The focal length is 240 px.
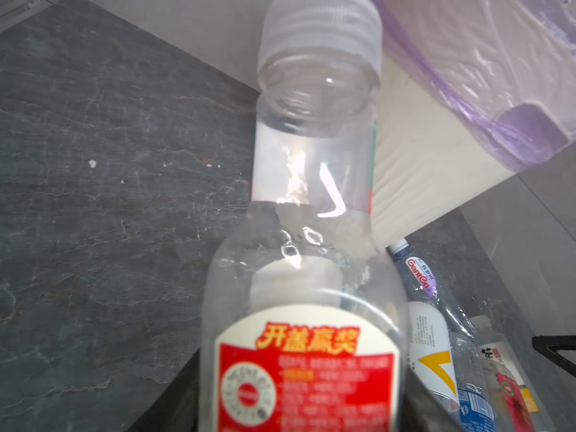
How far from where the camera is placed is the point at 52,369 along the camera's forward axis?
0.592 feet

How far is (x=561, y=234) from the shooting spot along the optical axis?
0.629 m

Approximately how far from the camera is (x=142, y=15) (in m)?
0.450

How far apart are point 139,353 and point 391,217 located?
271 mm

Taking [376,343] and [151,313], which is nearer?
[376,343]

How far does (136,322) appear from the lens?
21.7cm

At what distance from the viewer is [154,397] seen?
0.198m

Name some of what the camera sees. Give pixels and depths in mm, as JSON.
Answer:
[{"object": "bin", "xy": [433, 168], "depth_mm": 218}]

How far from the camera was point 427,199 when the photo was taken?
0.812ft

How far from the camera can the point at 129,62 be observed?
1.248ft

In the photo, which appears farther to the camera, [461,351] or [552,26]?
[461,351]

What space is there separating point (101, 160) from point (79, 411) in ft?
0.720

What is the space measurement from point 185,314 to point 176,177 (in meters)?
0.161

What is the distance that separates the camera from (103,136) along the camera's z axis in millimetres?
291

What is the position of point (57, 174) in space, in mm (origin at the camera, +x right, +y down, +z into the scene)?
(-228, -39, 246)

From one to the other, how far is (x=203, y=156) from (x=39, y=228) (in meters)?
0.191

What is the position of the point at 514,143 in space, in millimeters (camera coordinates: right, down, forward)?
(185, -55, 189)

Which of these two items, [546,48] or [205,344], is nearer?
[205,344]
